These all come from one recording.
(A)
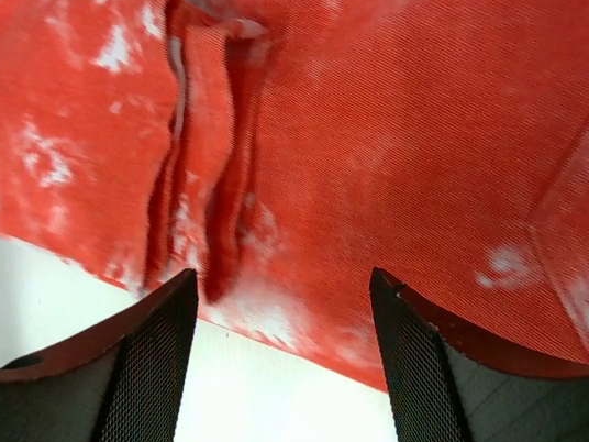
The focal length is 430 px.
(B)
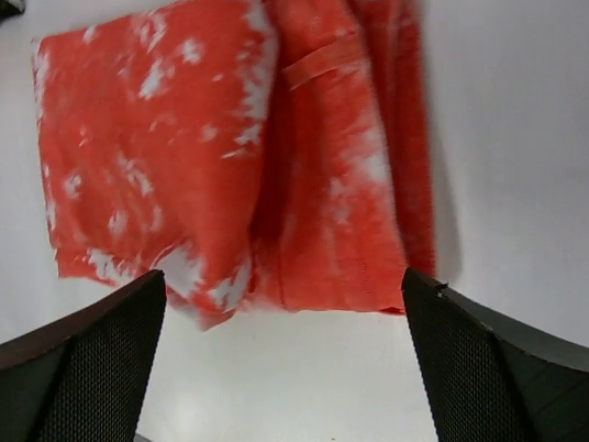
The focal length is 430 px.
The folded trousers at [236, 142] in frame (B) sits 212 millimeters from the camera.
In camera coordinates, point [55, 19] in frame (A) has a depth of 197 millimeters.
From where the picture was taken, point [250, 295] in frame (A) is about 183 millimeters away.
